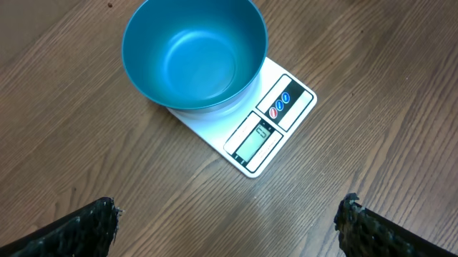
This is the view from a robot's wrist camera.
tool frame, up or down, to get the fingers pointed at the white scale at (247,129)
down
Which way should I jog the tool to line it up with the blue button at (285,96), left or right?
right
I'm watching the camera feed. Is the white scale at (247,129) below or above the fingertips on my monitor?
above
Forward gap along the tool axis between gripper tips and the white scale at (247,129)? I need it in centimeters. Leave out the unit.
21.3
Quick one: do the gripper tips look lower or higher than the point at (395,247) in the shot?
higher
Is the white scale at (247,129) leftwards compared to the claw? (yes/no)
no
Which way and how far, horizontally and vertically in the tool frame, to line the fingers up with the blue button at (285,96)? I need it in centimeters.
right: 7.7 / down: 3.0
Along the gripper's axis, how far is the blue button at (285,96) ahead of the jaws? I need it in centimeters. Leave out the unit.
24.3
